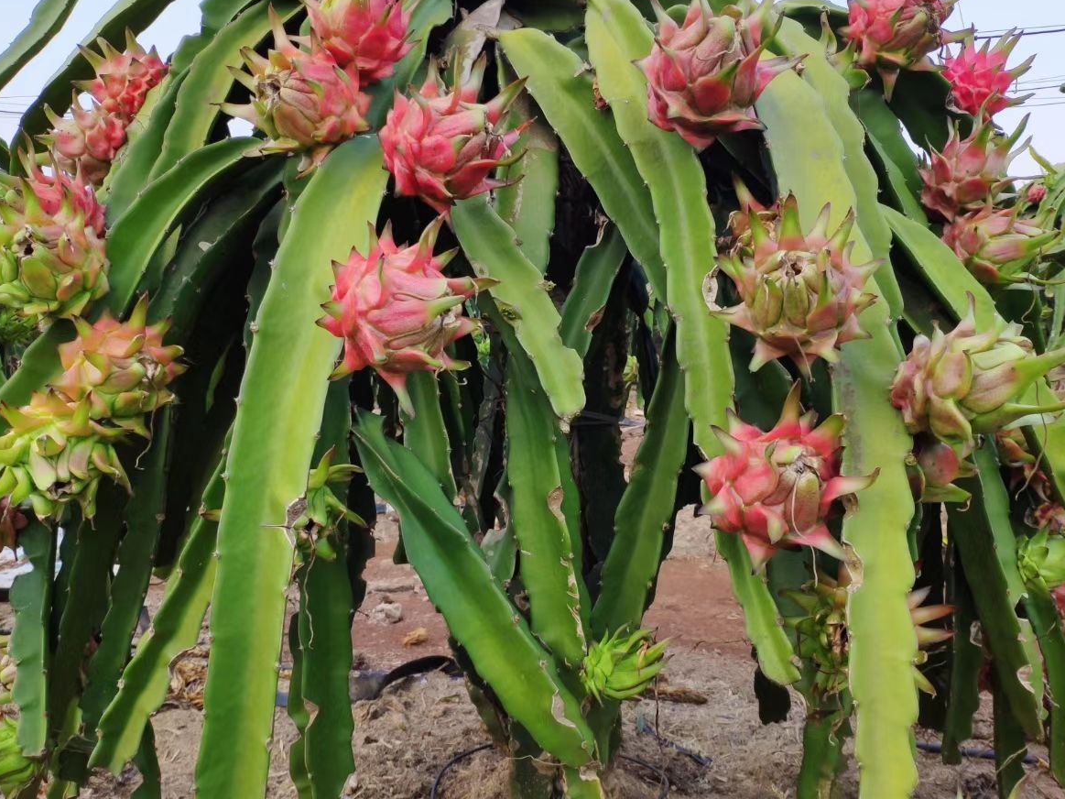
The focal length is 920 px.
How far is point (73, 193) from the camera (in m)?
0.958
